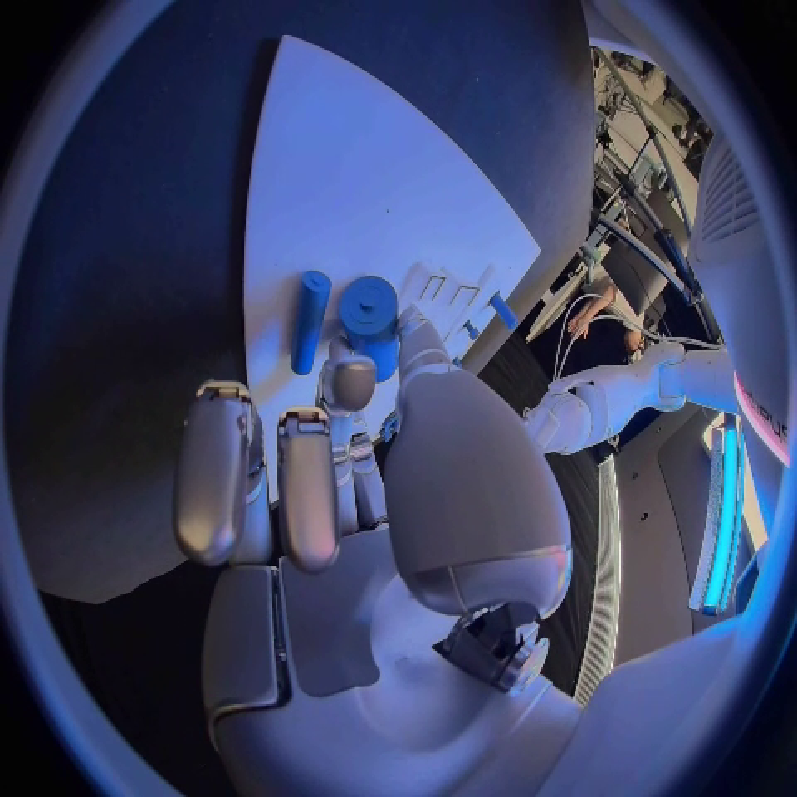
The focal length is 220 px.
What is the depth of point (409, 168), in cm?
8.6
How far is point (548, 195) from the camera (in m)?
0.18
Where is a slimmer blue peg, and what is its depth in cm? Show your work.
Position in the image: (309, 321)
Endpoints: (301, 374), (318, 271)
Apparent span = sqrt((318 - 301)^2 + (374 - 271)^2) = 104 px
Physical span: about 5.0 cm
Distance = focal length * physical span / apparent span = 220 * 5.0 / 104 = 10.6 cm
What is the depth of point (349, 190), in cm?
7.9
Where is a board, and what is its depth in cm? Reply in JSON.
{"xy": [357, 158], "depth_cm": 7.0}
